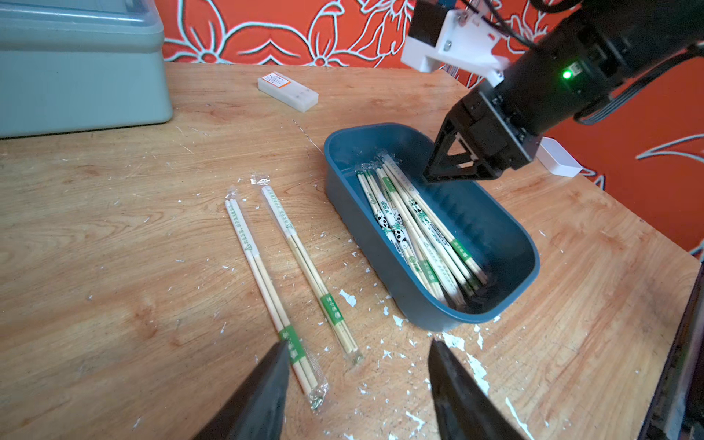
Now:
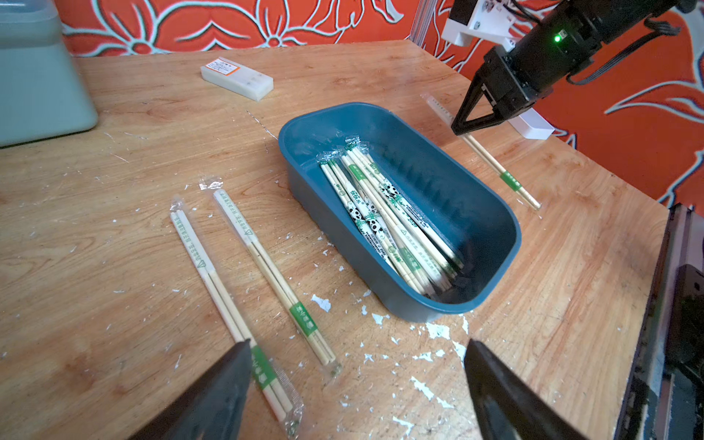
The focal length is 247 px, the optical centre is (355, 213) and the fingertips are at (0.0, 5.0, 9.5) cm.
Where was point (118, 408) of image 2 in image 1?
[174, 357]
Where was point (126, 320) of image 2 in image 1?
[184, 285]
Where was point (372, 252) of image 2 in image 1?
[397, 256]
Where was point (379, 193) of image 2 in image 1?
[407, 206]
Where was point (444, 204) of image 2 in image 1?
[466, 227]
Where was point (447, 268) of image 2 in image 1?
[464, 286]
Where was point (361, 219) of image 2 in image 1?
[387, 227]
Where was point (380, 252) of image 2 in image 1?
[402, 259]
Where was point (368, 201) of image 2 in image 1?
[395, 213]
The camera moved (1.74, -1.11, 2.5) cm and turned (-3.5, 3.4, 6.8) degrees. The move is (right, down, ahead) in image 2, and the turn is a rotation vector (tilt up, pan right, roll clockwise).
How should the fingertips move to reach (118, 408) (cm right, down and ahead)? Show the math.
Same point in image 1: (174, 357)
Lens distortion: small
With the camera's turn undone = (174, 357) rotated by (3.5, -3.4, -6.8) degrees = (176, 364)
Parallax in x = 176 − 118 = 58 px
Pixels from centre = 176 − 355 = -179 px
Depth = (focal length × move right − pixels from centre × move ahead) / parallax = (247 × 1.74 − (-179) × 2.5) / 58 = (429.78 − (-447.5)) / 58 = 877.28 / 58 = 15.1 cm
Right of the camera ≈ -14.6 cm
Down from the camera ≈ 11.2 cm
Offset = (right, down, depth) − fingertips = (-14.6, 11.2, 15.1) − (0.0, 5.0, 9.5) = (-14.6, 6.2, 5.6) cm
Would the fingertips close on that exact spot? no
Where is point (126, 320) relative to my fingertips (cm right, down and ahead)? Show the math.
Same point in image 1: (184, 285)
Lens distortion: small
With the camera's turn undone = (184, 285) rotated by (3.5, -3.4, -6.8) degrees = (174, 293)
Parallax in x = 174 − 126 = 48 px
Pixels from centre = 174 − 355 = -181 px
Depth = (focal length × move right − pixels from centre × move ahead) / parallax = (247 × 1.74 − (-181) × 2.5) / 48 = (429.78 − (-452.5)) / 48 = 882.28 / 48 = 18.4 cm
Right of the camera ≈ -17.1 cm
Down from the camera ≈ 7.5 cm
Offset = (right, down, depth) − fingertips = (-17.1, 7.5, 18.4) − (0.0, 5.0, 9.5) = (-17.1, 2.5, 8.9) cm
Would the fingertips close on that exact spot? no
